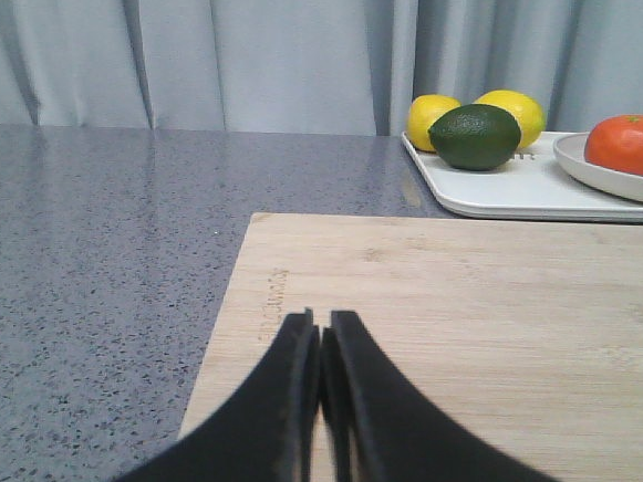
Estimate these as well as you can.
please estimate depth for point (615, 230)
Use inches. 14.9 inches.
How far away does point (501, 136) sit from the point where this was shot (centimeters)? 51.1 centimeters.
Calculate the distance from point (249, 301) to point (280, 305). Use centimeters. 1.6 centimeters.
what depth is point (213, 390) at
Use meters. 0.215 meters.
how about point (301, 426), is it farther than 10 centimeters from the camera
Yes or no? No.
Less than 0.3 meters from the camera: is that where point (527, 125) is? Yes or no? No.
